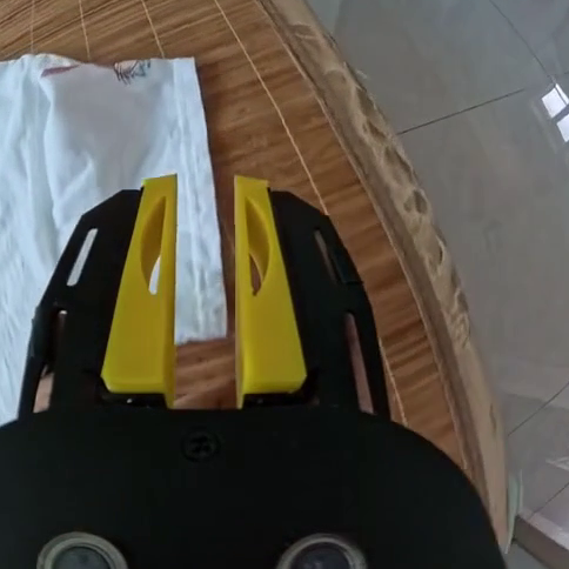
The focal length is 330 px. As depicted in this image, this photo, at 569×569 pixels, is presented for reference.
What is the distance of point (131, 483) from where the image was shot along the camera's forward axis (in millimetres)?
45

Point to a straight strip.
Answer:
(161, 141)

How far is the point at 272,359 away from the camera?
72mm

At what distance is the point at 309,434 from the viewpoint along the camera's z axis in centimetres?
5.7

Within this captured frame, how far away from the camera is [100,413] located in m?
0.051

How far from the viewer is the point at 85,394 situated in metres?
0.058

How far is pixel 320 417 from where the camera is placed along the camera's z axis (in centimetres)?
5.9

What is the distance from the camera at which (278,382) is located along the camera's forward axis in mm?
69
